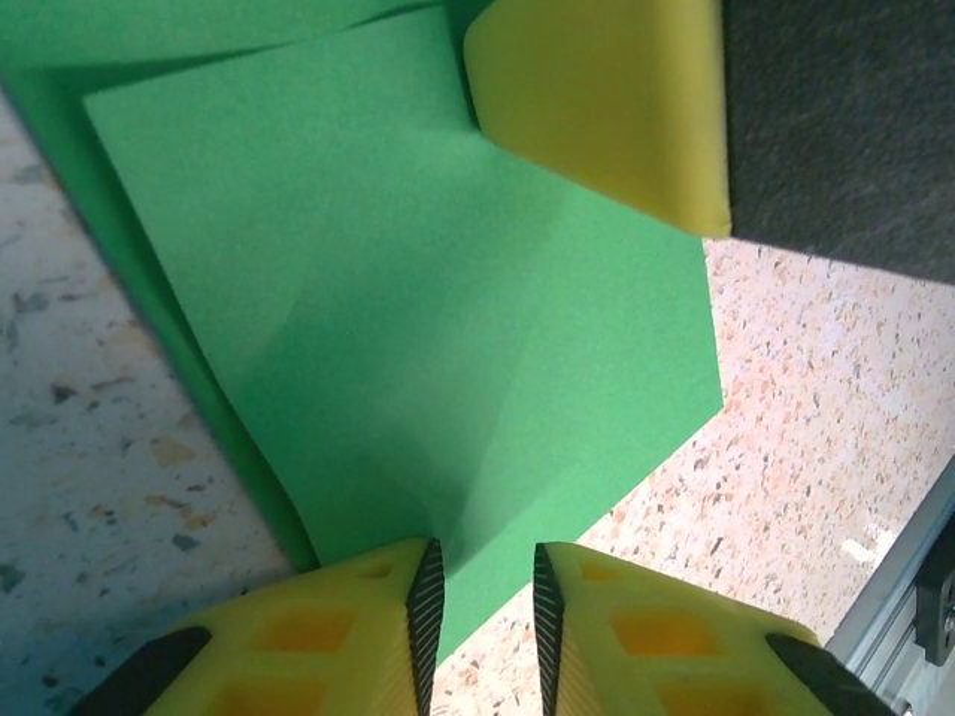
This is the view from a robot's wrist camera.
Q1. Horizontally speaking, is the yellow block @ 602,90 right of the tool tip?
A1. Yes

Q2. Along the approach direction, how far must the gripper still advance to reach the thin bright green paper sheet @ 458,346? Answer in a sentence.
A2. It's 13 mm.

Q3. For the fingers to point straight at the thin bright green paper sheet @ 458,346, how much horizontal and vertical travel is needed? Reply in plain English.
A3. Needs 4 mm left and 33 mm up to point at the thin bright green paper sheet @ 458,346.

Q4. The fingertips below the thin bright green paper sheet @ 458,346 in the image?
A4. Yes.

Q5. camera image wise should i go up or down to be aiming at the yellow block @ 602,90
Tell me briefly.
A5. Needs to go up.

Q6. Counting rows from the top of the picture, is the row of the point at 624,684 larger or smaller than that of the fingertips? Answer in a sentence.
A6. The row number is larger for the point at 624,684.

